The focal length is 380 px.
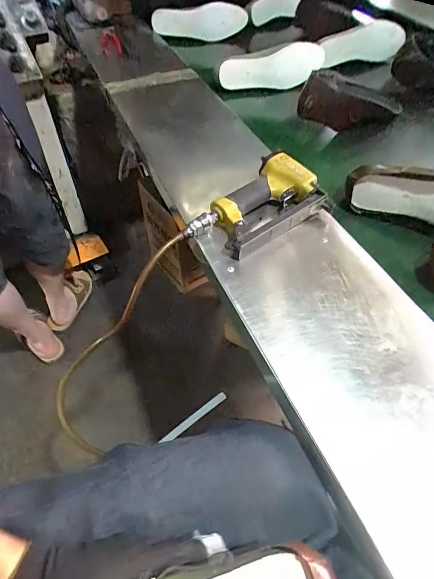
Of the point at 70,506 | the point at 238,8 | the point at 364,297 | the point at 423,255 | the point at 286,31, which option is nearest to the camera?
the point at 70,506

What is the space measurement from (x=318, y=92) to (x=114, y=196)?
88.1 cm

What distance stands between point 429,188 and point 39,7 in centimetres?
107.1

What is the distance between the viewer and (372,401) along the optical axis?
0.413 metres

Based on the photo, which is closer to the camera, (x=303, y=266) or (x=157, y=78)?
(x=303, y=266)

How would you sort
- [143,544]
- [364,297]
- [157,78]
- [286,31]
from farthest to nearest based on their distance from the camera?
[286,31], [157,78], [364,297], [143,544]

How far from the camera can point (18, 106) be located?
0.712 meters

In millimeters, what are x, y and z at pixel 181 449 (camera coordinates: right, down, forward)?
(-39, 179, 410)

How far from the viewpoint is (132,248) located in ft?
4.852

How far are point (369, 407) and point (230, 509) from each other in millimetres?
184

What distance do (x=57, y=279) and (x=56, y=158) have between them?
39.2cm

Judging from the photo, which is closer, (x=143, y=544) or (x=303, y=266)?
(x=143, y=544)

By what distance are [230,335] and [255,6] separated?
1084 millimetres

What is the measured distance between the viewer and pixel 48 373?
121.4cm

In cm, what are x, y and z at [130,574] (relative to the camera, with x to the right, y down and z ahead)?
(-7.2, 23.6, 29.9)

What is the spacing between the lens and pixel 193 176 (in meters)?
1.142

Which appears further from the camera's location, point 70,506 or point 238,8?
point 238,8

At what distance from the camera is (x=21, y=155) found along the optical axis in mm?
778

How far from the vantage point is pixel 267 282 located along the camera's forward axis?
0.526 metres

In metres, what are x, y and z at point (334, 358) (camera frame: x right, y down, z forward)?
(0.140, 0.083, 0.443)

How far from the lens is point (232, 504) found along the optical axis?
1.198 feet

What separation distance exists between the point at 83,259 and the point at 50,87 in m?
0.571

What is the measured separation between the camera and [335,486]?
39.7 centimetres
